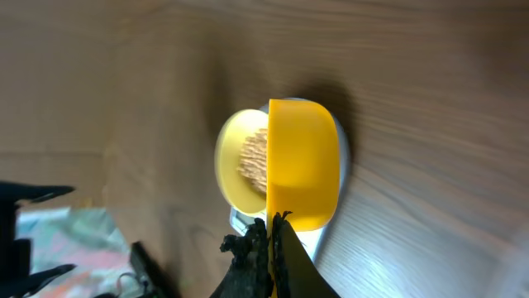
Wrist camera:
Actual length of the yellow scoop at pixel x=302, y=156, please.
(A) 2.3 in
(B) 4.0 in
A
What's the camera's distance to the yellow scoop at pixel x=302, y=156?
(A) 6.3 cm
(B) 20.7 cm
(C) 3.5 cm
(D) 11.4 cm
D
